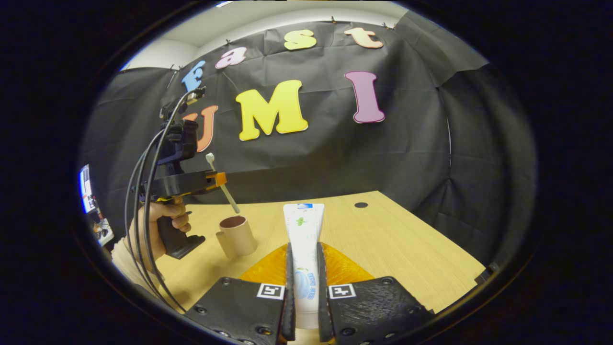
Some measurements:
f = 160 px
the point at (341, 98)/the point at (304, 253) farther from lens:
the point at (341, 98)
estimated depth of the point at (230, 128):
29 in
the point at (243, 232) → the point at (376, 173) length:
24 in
the point at (376, 173) minus the point at (240, 224) depth:
13 in
